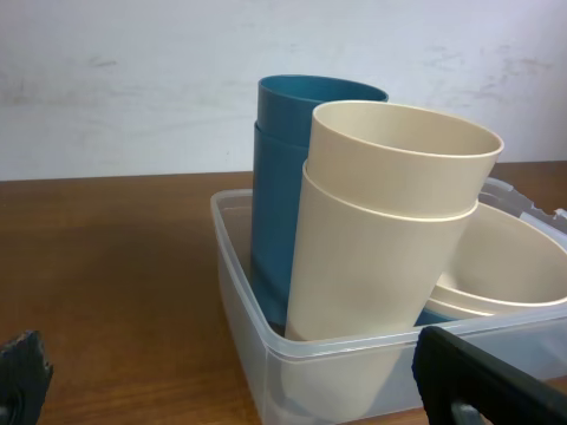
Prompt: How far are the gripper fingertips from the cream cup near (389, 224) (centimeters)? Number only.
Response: 11.4

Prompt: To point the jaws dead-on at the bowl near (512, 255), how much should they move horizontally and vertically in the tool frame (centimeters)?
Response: 24.8 right, 11.2 down

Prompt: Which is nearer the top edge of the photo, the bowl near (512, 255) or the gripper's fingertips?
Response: the bowl near (512, 255)

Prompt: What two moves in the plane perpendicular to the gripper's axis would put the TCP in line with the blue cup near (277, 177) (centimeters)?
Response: 3.0 right, 2.6 down

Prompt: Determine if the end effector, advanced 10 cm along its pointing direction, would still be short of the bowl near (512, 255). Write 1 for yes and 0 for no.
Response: 1

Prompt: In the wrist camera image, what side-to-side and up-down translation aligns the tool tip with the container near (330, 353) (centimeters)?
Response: 5.2 right, 8.8 down

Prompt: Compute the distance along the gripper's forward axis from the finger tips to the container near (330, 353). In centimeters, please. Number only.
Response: 8.3

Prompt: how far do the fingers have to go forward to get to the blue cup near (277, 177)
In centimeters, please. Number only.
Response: 18.8

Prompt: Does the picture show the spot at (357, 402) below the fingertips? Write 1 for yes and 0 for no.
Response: 1

